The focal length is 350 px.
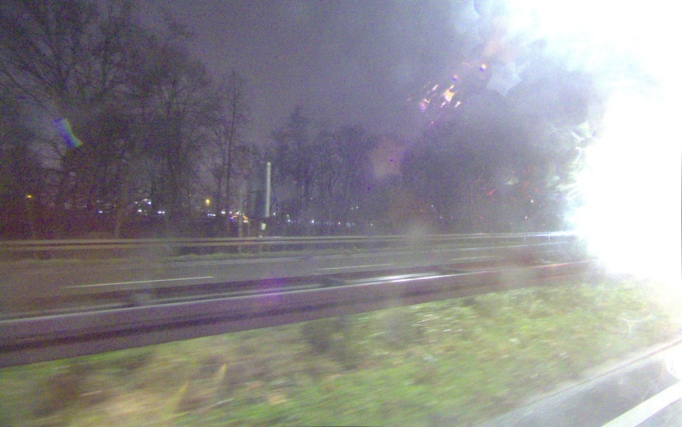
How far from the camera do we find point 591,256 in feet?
20.9

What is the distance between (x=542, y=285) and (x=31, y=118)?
986 inches

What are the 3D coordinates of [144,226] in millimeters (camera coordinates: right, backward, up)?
(-11850, -20810, -588)

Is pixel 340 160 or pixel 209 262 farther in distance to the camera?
pixel 340 160

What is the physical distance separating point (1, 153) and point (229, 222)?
12.8 meters

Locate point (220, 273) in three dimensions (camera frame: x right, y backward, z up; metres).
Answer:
(-3.09, -8.80, -1.40)

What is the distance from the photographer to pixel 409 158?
56.1m

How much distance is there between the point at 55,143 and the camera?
2335 cm

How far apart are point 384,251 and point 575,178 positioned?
30.2m

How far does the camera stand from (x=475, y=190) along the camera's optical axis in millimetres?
29284

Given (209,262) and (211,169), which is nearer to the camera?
(209,262)

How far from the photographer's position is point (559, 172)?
40879 millimetres

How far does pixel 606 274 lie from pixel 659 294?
83cm

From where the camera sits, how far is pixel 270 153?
173 ft

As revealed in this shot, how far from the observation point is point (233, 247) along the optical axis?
14345 mm

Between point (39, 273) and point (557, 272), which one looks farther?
point (39, 273)

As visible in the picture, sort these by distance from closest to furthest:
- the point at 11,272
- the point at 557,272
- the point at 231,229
1. the point at 557,272
2. the point at 11,272
3. the point at 231,229

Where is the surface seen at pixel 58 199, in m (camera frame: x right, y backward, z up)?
(-19.71, -24.19, 1.11)

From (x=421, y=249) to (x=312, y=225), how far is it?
5848mm

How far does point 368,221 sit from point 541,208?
26.7 m

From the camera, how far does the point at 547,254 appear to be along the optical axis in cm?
635

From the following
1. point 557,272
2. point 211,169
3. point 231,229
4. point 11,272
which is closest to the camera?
point 557,272

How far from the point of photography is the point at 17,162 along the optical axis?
57.9 feet
